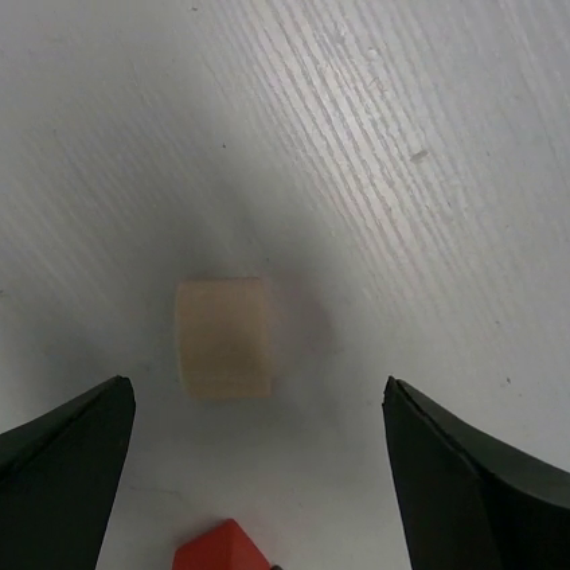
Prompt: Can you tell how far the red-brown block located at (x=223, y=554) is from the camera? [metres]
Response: roughly 0.198 m

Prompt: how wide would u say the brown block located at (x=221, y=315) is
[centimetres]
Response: roughly 3.0 cm

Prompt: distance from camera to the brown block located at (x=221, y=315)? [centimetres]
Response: roughly 17.2 cm

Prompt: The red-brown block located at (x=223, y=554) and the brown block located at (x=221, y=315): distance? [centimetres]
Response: roughly 9.3 cm

